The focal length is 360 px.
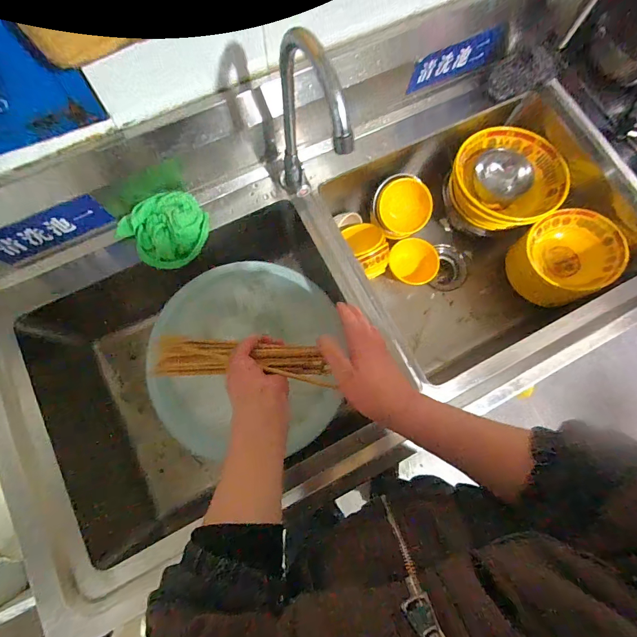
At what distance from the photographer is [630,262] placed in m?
0.672

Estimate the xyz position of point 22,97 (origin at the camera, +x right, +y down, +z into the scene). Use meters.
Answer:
(-0.341, -0.254, 0.412)

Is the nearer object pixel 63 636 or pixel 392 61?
pixel 63 636

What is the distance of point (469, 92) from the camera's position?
69.2 cm

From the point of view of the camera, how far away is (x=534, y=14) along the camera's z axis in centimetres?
64.2

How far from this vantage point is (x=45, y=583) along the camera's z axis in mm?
495

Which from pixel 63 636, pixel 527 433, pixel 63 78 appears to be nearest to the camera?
pixel 527 433

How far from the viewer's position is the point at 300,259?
2.674ft

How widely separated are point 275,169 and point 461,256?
477 millimetres

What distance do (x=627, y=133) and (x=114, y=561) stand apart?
113.2cm

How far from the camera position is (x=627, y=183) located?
2.147 feet

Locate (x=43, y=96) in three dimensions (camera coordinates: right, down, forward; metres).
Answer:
(-0.324, -0.261, 0.421)

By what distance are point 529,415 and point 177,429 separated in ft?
3.938

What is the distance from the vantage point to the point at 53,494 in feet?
1.700

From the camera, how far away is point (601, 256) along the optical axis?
27.31 inches

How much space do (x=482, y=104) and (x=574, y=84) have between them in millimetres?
198

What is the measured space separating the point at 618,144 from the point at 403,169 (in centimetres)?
40.1

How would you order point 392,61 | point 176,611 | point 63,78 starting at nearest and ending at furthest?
point 176,611, point 63,78, point 392,61

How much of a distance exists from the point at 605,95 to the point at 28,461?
1183 millimetres

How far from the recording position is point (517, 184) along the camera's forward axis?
74.4 centimetres

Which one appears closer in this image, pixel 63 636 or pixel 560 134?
pixel 63 636

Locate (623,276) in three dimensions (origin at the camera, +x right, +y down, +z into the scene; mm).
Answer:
(564, -78, 661)

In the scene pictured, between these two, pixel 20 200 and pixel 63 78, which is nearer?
pixel 63 78
